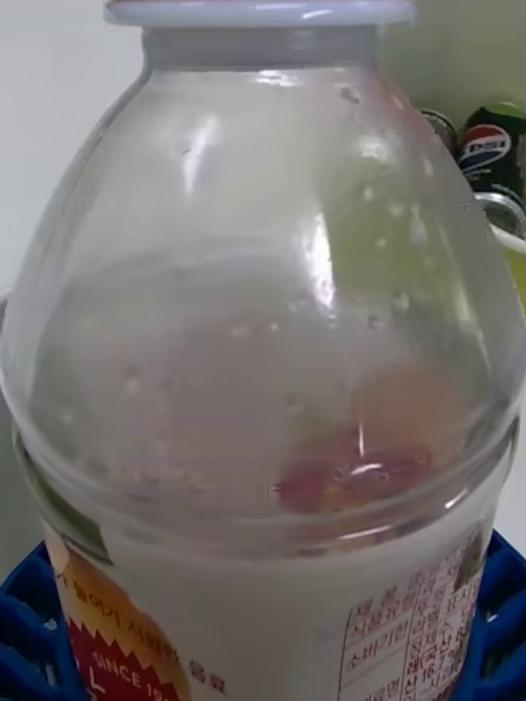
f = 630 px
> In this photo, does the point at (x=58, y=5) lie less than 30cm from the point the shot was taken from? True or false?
False
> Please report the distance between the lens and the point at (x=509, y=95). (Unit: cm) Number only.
42.9
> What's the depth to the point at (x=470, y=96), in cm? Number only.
43.5
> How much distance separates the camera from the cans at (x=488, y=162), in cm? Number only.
41.3
